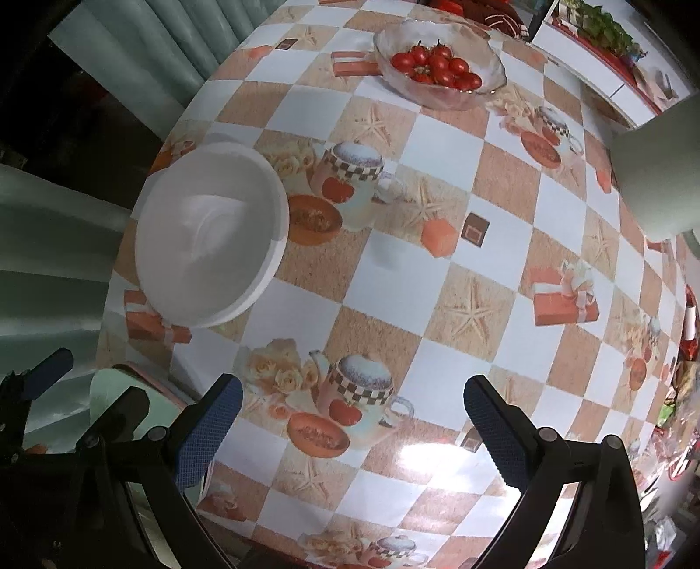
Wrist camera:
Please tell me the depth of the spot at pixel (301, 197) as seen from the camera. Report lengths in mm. 203 mm
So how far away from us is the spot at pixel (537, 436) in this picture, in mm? 61 mm
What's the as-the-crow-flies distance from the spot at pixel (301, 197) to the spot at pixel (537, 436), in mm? 211 mm
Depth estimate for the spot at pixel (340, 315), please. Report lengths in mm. 198 mm
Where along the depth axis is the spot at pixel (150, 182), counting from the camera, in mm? 211 mm
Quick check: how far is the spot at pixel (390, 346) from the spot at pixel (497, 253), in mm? 112 mm
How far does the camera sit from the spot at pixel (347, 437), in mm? 194 mm
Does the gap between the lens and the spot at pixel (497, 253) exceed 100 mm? Yes
